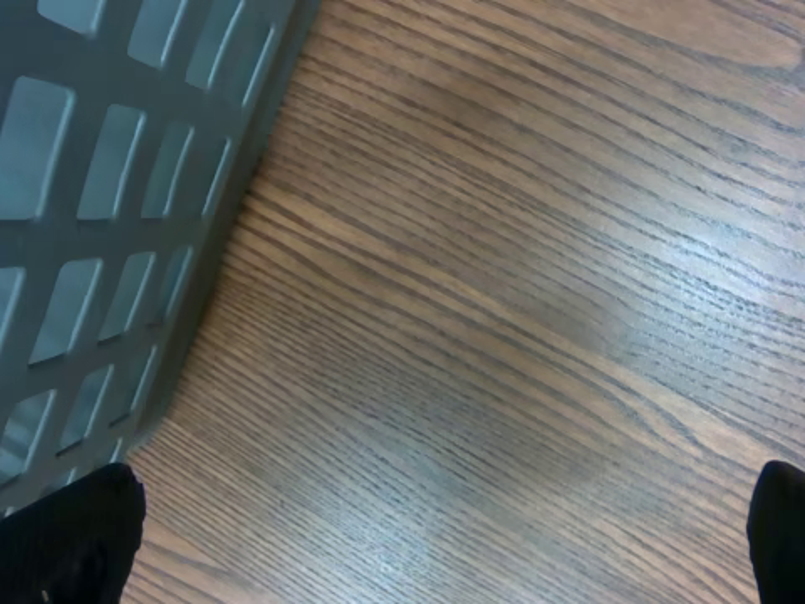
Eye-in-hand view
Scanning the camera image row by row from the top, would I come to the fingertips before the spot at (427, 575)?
yes

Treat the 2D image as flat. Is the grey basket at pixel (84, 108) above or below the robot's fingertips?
above

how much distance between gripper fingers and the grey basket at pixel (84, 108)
11.2 cm

